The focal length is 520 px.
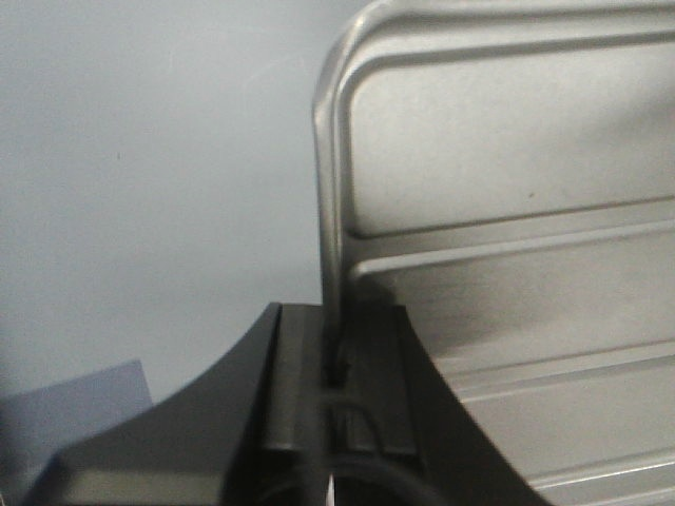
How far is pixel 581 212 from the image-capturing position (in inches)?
5.20

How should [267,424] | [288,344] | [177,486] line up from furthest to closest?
[288,344]
[267,424]
[177,486]

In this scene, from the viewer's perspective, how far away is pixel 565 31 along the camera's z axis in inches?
4.43

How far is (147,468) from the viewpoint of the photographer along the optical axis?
56 millimetres

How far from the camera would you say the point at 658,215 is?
0.13 metres

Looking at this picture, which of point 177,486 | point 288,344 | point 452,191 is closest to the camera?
point 177,486

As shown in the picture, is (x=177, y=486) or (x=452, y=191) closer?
(x=177, y=486)

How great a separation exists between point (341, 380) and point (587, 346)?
8.8 cm

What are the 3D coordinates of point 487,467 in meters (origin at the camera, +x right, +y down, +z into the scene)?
(0.020, 0.030, 0.065)

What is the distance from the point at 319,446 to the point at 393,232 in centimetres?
6.3

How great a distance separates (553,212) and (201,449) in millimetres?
105

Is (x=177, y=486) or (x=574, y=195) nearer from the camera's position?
(x=177, y=486)

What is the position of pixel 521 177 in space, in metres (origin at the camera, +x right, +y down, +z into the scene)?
(0.047, -0.012, 0.126)

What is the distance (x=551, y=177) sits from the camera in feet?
0.42

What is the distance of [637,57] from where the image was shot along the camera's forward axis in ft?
0.39

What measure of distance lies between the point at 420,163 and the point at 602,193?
5.0 centimetres

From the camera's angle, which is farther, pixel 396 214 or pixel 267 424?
pixel 396 214

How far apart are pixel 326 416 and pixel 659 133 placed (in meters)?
0.11

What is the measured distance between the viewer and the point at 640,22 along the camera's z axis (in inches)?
4.55

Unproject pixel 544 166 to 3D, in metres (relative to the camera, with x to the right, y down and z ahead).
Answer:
(0.053, -0.015, 0.126)

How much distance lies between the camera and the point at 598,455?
170 mm

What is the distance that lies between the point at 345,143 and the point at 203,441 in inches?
2.72

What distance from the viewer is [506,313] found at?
142 millimetres
